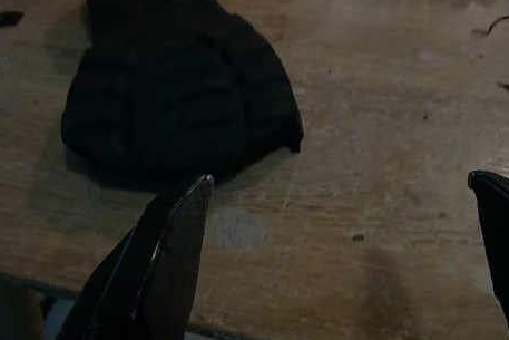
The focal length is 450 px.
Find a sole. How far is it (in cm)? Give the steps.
Pixel: (168, 67)
Endpoints: (84, 52), (288, 75)
Size in pixels = √((288 - 84)² + (75 - 52)²) = 205 px
Physical size ≈ 9.6 cm
Distance from the camera = focal length × physical size / size in pixels = 450 × 9.6 / 205 = 21.1 cm
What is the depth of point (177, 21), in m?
0.24
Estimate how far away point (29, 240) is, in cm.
17.2
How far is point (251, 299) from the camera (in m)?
0.15
